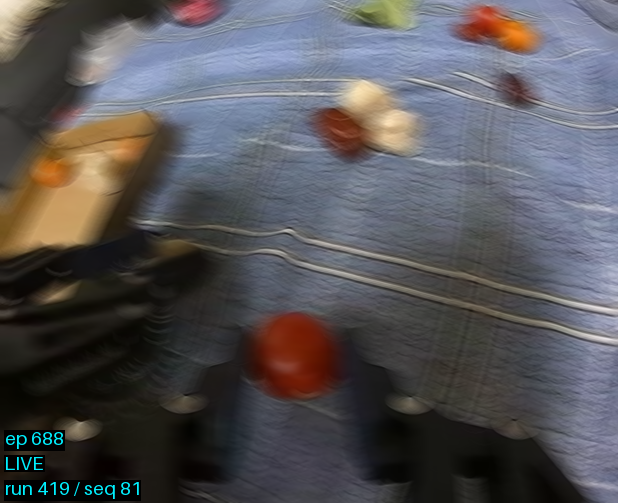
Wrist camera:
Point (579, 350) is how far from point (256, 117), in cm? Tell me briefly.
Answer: ~27.7 cm
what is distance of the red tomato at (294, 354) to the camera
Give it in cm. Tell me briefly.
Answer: About 10.8 cm from the camera.
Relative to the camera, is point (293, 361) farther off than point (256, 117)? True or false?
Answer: False
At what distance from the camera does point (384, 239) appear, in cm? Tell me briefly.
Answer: Looks like 19.5 cm.
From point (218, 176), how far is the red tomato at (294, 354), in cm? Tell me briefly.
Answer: Somewhere around 17.4 cm.
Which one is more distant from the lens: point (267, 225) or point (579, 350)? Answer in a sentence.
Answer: That would be point (267, 225).
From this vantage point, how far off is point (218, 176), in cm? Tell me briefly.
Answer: Depth: 24.7 cm.
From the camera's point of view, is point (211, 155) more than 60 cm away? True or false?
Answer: False
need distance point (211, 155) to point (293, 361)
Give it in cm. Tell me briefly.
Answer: Approximately 20.5 cm.
